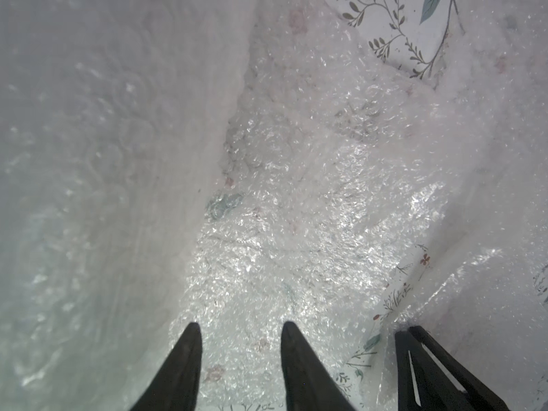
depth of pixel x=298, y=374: 0.074 m.
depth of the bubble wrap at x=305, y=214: 0.177 m.
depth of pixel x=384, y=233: 0.214 m.
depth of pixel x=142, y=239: 0.134 m.
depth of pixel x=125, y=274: 0.135 m.
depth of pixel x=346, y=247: 0.201 m.
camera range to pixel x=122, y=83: 0.112 m.
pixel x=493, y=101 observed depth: 0.225 m.
